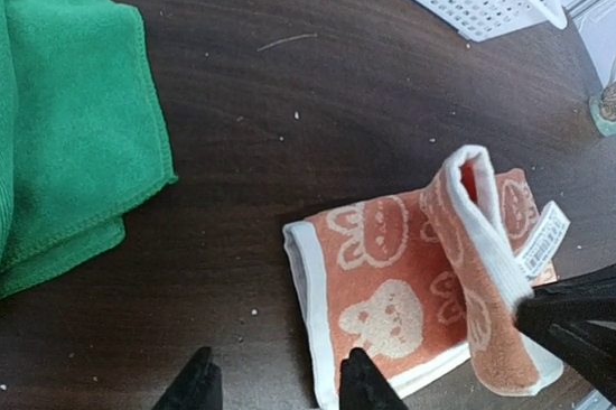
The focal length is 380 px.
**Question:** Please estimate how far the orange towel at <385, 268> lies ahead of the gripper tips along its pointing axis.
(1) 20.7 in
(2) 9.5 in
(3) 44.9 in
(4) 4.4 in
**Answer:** 4

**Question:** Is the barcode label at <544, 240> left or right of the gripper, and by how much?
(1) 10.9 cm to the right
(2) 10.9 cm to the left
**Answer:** 1

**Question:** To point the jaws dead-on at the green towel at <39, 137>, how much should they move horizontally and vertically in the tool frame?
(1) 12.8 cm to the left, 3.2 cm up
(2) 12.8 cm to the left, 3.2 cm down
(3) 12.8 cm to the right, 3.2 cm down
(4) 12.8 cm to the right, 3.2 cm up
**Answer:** 1

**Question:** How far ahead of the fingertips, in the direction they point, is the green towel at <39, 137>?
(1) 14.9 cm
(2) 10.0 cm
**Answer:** 2

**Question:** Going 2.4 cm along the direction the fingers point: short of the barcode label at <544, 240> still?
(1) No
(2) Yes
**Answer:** 2

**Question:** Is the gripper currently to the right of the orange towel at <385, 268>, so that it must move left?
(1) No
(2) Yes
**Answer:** 1

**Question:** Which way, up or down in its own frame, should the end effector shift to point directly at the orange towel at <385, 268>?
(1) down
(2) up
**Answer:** 1

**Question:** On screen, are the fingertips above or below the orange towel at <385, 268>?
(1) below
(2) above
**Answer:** 1

